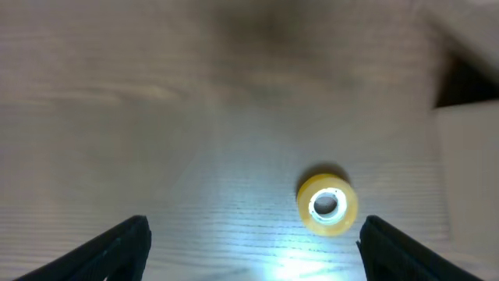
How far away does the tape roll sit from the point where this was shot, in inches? 9.2 inches
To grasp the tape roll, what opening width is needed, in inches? 2.1 inches
